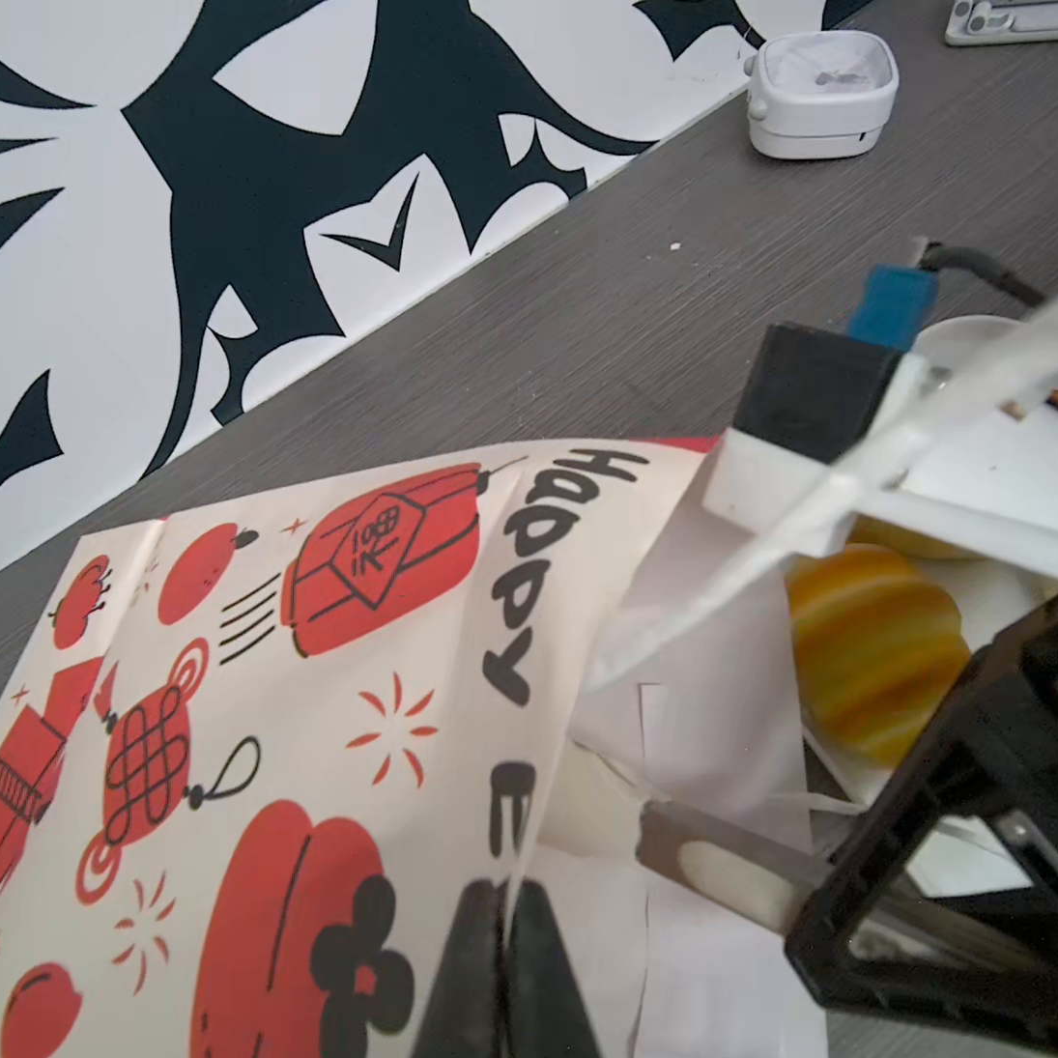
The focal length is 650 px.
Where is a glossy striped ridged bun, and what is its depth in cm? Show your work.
Location: (876, 621)
Opposite edges: (813, 718), (912, 567)
Span in pixels = √((912 − 813)² + (718 − 567)²) = 181 px
Actual span ≈ 6.7 cm
Depth = focal length × actual span / span in pixels = 650 × 6.7 / 181 = 24.1 cm
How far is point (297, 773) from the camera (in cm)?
12.7
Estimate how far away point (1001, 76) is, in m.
0.462
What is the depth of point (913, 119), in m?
0.462
